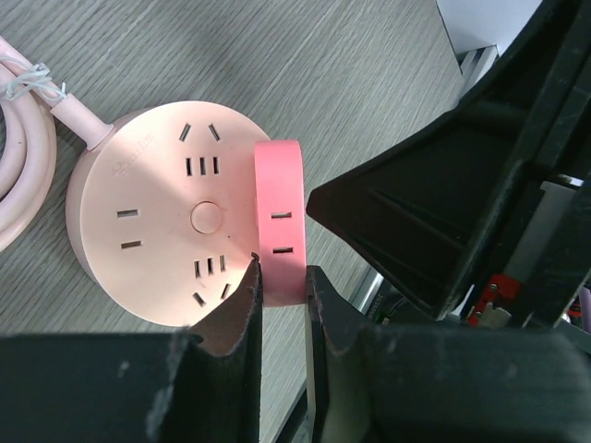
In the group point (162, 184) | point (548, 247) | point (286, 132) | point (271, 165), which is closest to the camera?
point (548, 247)

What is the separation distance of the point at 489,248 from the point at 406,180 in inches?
1.49

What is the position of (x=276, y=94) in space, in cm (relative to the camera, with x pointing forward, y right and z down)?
(21.1, -1.2, -7.5)

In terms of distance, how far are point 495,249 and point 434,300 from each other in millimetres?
26

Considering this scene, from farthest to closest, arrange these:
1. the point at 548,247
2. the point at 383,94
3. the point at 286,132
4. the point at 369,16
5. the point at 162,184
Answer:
the point at 383,94
the point at 369,16
the point at 286,132
the point at 162,184
the point at 548,247

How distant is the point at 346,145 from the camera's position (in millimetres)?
257

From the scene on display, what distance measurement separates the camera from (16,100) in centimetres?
13.4

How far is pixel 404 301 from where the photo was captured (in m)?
0.29

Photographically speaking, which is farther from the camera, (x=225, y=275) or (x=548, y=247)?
(x=225, y=275)

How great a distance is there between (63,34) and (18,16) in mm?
14

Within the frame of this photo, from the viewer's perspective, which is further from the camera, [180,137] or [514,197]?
[180,137]

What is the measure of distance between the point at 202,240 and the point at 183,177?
0.093 ft

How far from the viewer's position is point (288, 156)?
125 millimetres

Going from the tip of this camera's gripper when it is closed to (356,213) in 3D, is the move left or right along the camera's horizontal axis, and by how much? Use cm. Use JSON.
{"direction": "right", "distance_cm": 2.8}

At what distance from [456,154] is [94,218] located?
0.420ft

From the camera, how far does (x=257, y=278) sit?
12.0cm

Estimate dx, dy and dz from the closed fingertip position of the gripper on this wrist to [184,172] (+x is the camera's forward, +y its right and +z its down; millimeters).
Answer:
(1, -43, -39)

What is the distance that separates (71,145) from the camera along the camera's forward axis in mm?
149

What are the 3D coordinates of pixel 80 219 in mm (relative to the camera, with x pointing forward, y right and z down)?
(129, -77, -2)

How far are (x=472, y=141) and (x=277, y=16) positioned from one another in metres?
0.15

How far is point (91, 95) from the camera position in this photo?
0.15m

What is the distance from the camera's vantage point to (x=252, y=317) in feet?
0.29

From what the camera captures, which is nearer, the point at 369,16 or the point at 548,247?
the point at 548,247

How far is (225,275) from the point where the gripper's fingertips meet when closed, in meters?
0.04

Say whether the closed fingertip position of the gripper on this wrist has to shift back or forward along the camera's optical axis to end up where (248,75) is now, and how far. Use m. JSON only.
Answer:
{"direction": "forward", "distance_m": 0.048}

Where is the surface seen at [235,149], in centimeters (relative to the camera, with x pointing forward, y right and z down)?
(16.4, -2.8, -3.4)

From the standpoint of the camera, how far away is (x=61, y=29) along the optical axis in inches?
5.54
